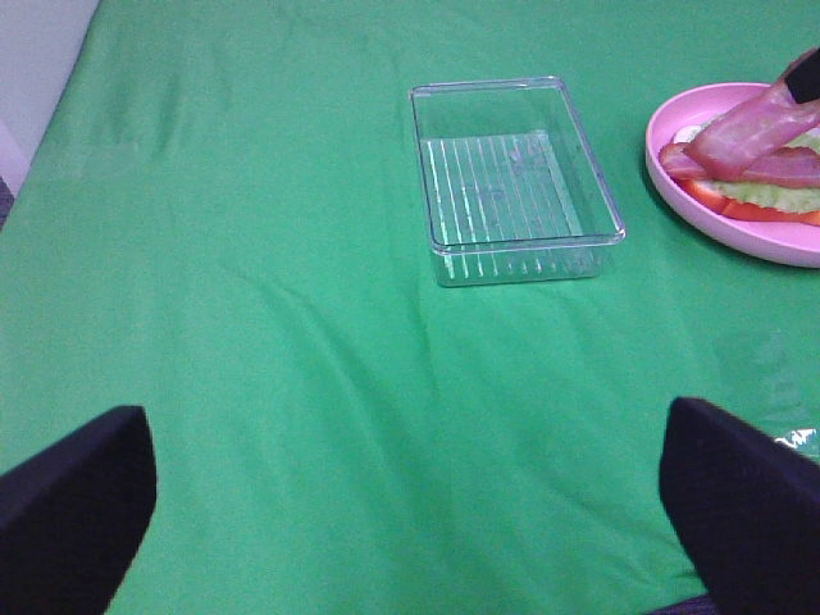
Looking down the gripper's axis, the fingertips are behind the round pink plate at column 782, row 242 by 322 mm.
